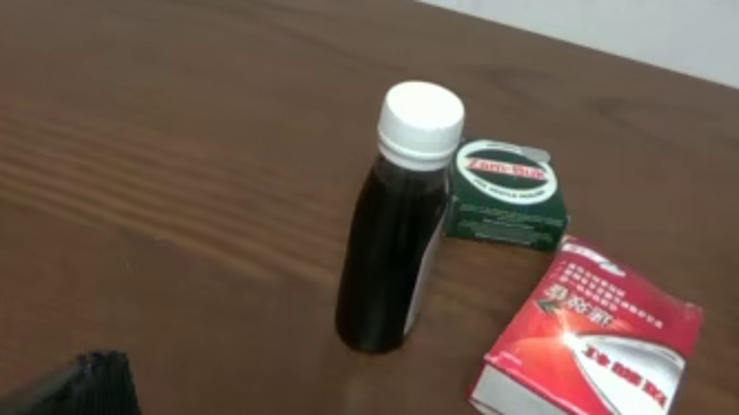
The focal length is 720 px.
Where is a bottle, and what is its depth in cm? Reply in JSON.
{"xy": [396, 229], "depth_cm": 26.7}
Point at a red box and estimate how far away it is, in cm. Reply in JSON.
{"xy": [578, 382], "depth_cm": 26.8}
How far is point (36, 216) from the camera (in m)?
0.32
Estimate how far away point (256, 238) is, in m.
0.34
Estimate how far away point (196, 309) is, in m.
0.30
